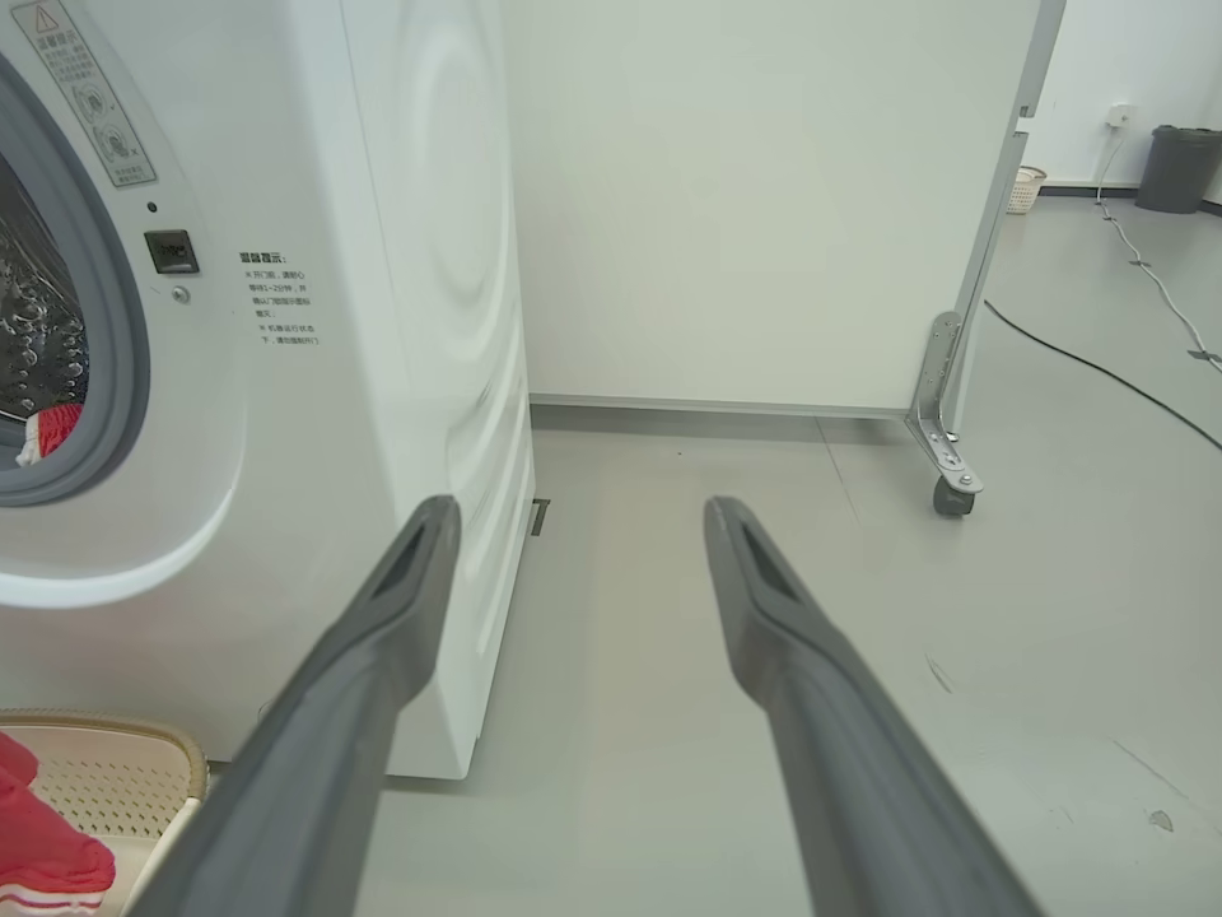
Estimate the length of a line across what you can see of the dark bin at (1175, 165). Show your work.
Actual size ≈ 39.3 cm
Edges: (1148, 159), (1212, 175)
Size in pixels = √((1212 - 1148)² + (175 - 159)²) = 66 px
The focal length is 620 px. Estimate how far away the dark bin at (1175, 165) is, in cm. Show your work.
Distance = focal length × actual size / size in pixels = 620 × 39.3 / 66 = 369.2 cm
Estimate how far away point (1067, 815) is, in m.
0.495
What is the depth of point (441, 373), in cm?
43.7
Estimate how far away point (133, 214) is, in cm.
30.4
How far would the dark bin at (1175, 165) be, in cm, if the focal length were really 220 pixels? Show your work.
Distance = focal length × actual size / size in pixels = 220 × 39.3 / 66 = 131.0 cm
